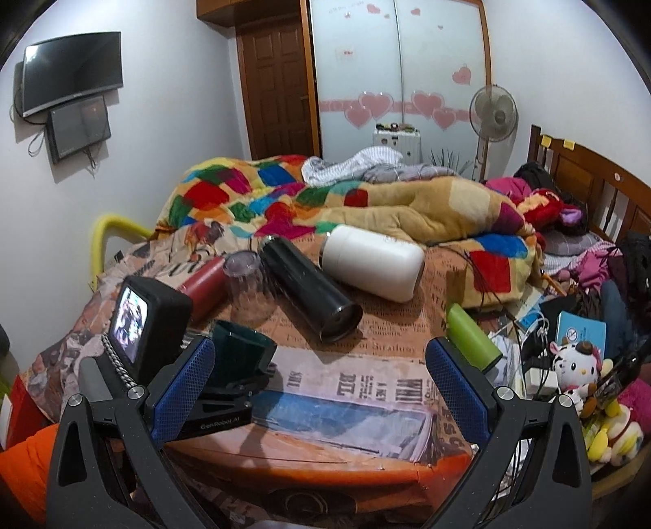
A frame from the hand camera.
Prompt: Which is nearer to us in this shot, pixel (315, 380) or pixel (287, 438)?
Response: pixel (287, 438)

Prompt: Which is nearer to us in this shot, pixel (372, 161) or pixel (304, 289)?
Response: pixel (304, 289)

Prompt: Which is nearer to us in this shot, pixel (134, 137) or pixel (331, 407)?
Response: pixel (331, 407)

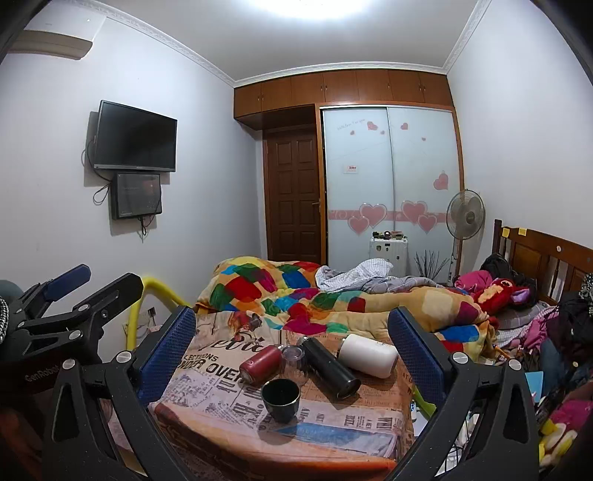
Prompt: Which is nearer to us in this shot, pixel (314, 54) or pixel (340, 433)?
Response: pixel (340, 433)

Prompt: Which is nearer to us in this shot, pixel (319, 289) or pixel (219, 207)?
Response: pixel (319, 289)

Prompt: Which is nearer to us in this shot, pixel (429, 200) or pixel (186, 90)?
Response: pixel (186, 90)

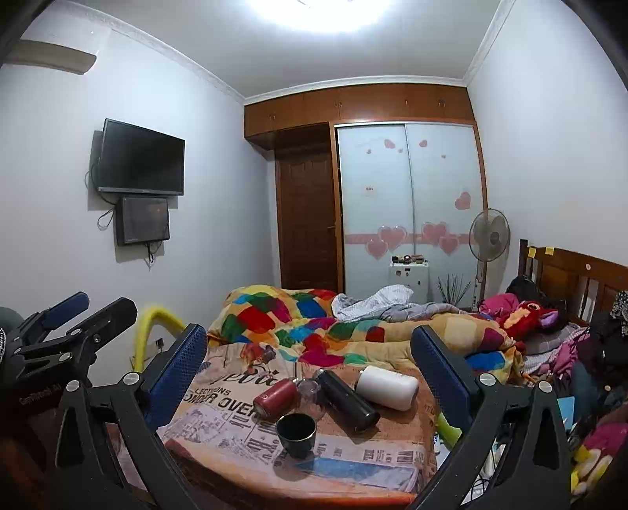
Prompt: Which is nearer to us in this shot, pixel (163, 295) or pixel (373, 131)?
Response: pixel (163, 295)

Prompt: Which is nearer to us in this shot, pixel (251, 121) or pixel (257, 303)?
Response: pixel (257, 303)

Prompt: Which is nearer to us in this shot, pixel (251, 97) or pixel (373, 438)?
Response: pixel (373, 438)

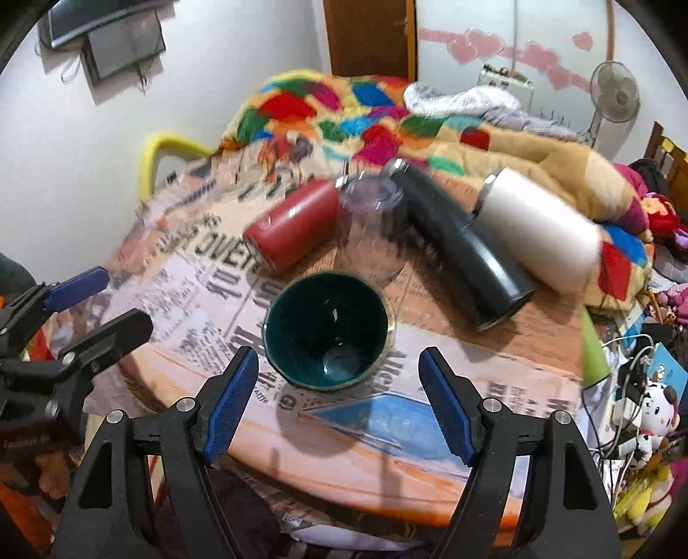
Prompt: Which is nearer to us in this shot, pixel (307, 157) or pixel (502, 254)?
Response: pixel (502, 254)

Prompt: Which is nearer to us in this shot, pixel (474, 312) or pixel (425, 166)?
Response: pixel (474, 312)

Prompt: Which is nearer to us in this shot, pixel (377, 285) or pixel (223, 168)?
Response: pixel (377, 285)

